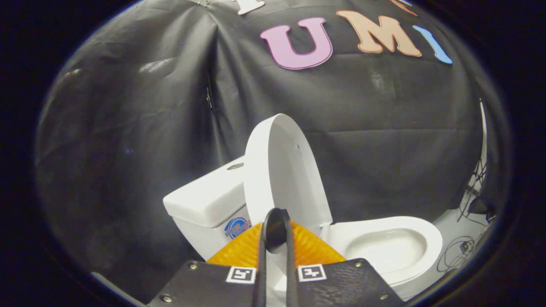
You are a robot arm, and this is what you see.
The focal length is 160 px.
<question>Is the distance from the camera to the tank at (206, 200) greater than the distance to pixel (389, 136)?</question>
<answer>No.</answer>
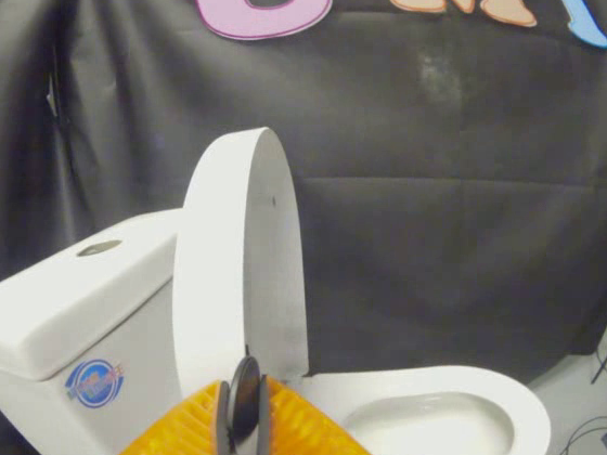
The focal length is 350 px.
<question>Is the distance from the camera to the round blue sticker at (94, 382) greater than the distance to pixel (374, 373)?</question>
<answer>No.</answer>
